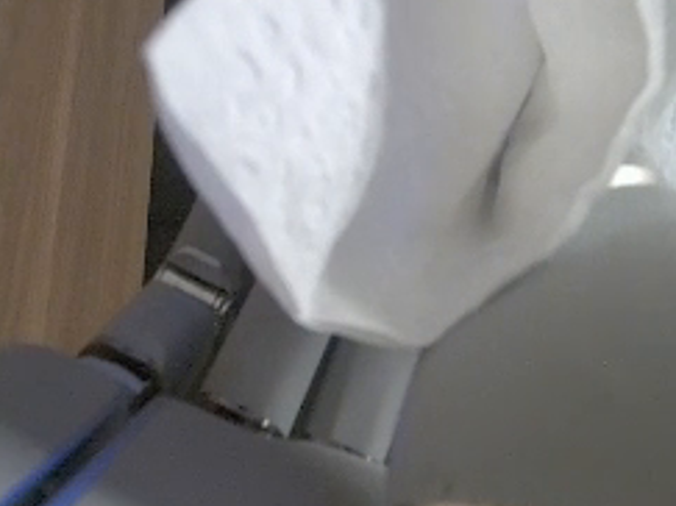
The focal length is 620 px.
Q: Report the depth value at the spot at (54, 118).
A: Approximately 37 cm
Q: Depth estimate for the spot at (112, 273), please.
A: Approximately 45 cm
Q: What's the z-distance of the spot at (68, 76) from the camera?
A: Approximately 39 cm
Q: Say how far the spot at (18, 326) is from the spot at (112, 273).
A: Approximately 13 cm
